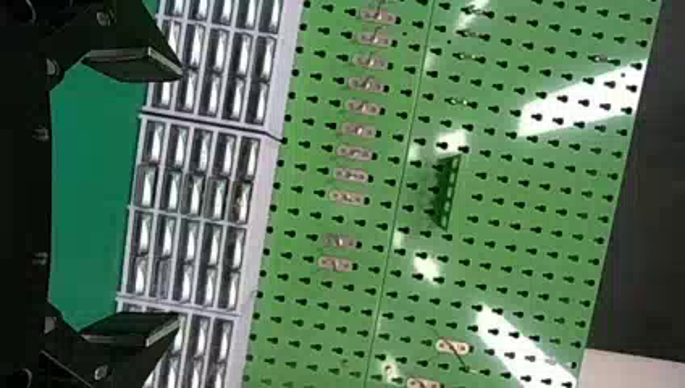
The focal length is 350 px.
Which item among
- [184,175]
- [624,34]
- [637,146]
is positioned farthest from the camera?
[637,146]

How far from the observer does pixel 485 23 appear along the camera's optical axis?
2.479 ft

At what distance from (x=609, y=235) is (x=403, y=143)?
0.519 m

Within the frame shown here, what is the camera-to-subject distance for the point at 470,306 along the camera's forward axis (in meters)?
0.793

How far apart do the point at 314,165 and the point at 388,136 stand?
0.175 metres

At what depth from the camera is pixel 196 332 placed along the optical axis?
62.8cm

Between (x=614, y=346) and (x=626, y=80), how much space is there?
658mm

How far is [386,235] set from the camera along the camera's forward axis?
0.780 meters

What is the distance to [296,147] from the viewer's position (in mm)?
765

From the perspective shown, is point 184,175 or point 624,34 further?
point 624,34

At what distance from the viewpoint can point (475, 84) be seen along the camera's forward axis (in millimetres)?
777

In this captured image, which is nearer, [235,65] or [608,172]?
[235,65]

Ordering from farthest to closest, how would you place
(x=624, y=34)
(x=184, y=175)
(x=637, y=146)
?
(x=637, y=146)
(x=624, y=34)
(x=184, y=175)

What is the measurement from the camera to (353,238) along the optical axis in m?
0.778

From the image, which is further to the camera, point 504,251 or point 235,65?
point 504,251

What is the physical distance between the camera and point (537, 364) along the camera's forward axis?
80.6 centimetres

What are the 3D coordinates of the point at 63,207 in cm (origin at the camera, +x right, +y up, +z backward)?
(-38.6, -1.4, -47.5)

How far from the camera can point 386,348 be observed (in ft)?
2.610

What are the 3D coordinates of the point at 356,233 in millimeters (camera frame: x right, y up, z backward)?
(27, -80, -779)

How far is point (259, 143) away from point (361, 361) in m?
0.539

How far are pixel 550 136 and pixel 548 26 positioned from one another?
0.788ft

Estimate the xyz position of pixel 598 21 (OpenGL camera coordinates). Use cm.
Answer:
(56.1, 38.7, -76.0)

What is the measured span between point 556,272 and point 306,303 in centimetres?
57.6
